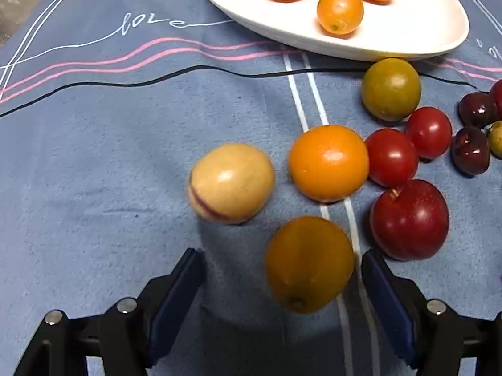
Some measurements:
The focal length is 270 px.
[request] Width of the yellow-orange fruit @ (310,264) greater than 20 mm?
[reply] yes
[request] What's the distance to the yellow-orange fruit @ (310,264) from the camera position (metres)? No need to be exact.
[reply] 0.10 m
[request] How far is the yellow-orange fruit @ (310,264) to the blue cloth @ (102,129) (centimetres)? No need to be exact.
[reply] 15 cm
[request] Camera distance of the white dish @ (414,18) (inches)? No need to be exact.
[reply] 8 in
